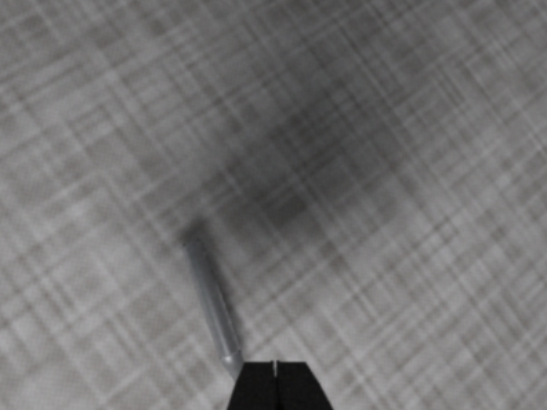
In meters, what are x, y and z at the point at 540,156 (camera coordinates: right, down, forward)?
(0.111, -0.020, 0.234)

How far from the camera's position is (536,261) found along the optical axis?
8.82 inches

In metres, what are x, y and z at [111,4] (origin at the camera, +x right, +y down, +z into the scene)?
(-0.060, -0.073, 0.189)

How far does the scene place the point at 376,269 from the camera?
203 mm

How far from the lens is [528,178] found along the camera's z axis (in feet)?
0.754

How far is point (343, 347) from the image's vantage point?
0.194 meters

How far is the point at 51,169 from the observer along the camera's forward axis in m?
0.174

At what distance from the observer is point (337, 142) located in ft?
0.679

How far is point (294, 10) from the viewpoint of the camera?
0.693 feet

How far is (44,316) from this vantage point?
0.166 metres

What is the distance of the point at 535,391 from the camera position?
0.214m

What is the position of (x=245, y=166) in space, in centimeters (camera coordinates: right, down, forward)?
(-1.1, -1.4, 19.4)
